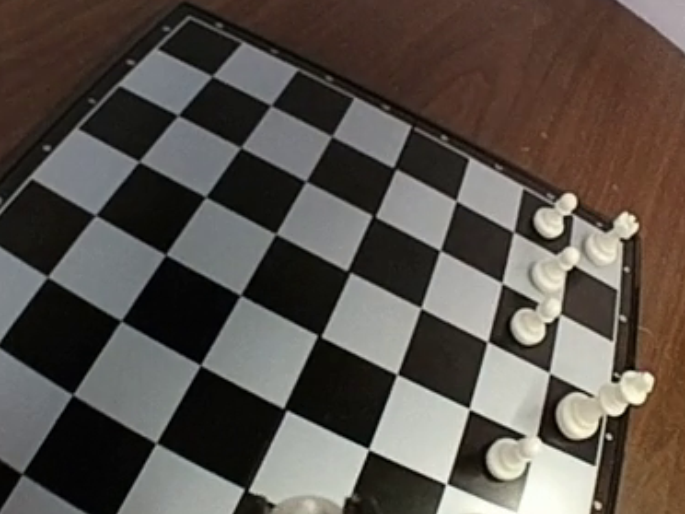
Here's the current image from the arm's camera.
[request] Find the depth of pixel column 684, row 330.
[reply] Around 12.3 inches
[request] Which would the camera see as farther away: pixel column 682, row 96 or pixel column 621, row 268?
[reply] Pixel column 682, row 96
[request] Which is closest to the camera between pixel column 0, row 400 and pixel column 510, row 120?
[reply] Pixel column 0, row 400
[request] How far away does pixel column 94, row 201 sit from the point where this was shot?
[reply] Around 8.8 inches
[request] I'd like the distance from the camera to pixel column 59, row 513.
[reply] Around 6.5 inches
